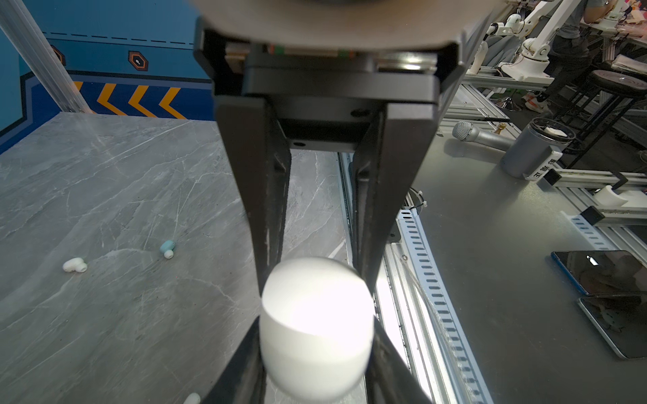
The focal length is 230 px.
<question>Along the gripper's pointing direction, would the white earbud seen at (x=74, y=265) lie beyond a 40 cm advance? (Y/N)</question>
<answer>N</answer>
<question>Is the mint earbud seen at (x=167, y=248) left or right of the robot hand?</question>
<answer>left</answer>
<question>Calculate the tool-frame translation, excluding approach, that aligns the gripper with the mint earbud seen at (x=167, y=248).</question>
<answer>left 22.3 cm / down 13.3 cm</answer>
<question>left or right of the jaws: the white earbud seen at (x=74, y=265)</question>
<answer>left</answer>
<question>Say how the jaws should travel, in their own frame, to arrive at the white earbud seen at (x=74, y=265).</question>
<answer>left 33.9 cm / down 13.7 cm / forward 19.0 cm</answer>
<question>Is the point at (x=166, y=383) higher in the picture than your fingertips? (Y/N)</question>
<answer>N</answer>
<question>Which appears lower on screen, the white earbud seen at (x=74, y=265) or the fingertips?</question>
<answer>the fingertips</answer>
